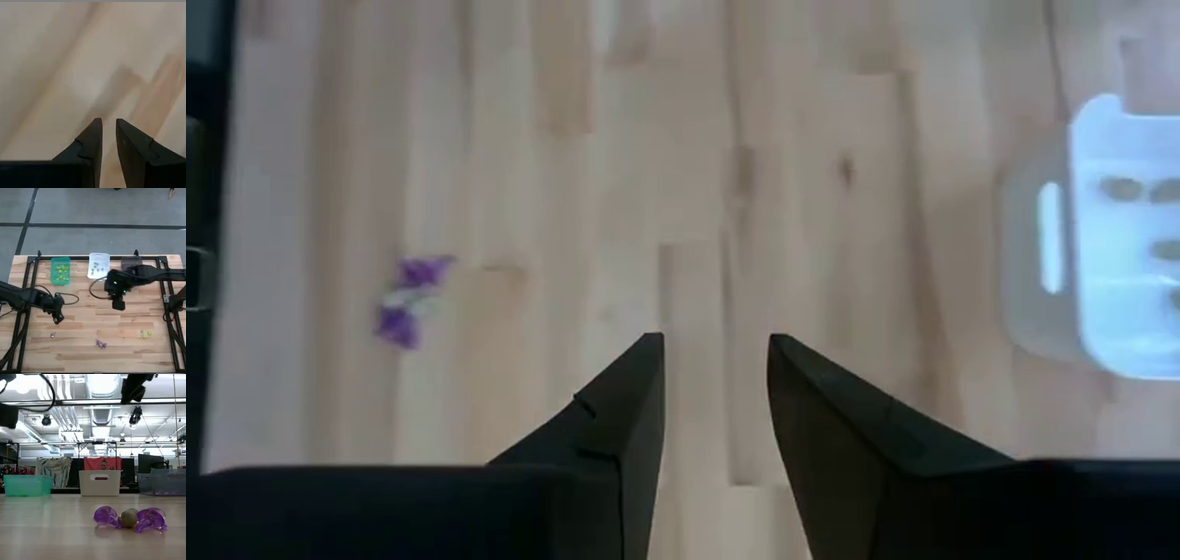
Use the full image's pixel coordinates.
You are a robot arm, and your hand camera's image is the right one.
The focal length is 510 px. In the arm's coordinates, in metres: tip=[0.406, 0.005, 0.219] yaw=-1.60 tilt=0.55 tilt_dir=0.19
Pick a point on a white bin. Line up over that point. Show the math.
White bin: pixel (1118, 248)
Going straight down, the gripper lands at: (740, 366)
Offset right in the picture ≈ 0.231 m
Offset up in the picture ≈ 0.072 m
Picture right, in the arm's axes = (cos(yaw), sin(yaw)) = (cos(-1.60), sin(-1.60)) = (-0.029, -1.000)
Picture up, in the arm's axes = (-sin(yaw), cos(yaw)) = (1.000, -0.029)
Move = offset right × picture right + offset up × picture up = 0.231 × (-0.029, -1.000) + 0.072 × (1.000, -0.029) = (0.065, -0.233) m
New position = tip + move = (0.406, 0.005) + (0.065, -0.233) = (0.471, -0.228) m
Length of the move = √(0.065² + (-0.233)²) = 0.242 m
Lined up to begin with (within 0.02 m)? 0.242 ≥ 0.02, so no
